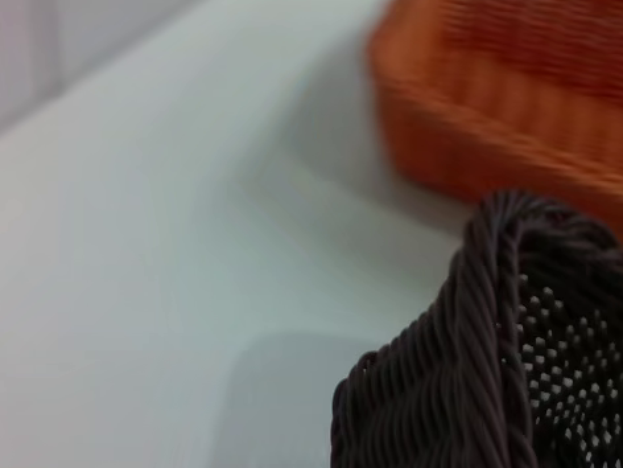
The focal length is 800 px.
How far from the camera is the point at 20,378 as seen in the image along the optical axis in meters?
0.382

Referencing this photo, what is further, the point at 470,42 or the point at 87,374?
the point at 470,42

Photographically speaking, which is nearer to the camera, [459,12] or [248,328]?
[248,328]

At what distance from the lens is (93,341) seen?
1.311ft

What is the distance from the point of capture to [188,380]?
1.292 ft

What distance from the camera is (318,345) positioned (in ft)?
1.368

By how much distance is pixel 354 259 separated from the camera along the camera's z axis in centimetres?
45.8

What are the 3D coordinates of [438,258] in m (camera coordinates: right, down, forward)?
(0.074, 0.014, 0.467)

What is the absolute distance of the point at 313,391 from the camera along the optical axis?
399 mm

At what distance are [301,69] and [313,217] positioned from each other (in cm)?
13.1

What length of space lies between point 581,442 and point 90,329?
0.236 metres

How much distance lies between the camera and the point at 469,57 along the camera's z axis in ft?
1.899

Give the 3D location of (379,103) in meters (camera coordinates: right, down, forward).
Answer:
(0.038, -0.073, 0.451)

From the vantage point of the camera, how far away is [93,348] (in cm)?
39.7

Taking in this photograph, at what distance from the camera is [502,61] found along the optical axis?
580 millimetres

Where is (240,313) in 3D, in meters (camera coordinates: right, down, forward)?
(-0.037, 0.042, 0.423)

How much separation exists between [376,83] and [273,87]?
11.5cm

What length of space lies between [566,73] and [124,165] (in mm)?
312

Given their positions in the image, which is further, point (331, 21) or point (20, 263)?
point (331, 21)

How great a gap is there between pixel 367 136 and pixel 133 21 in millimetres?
169

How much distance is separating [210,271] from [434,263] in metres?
0.129
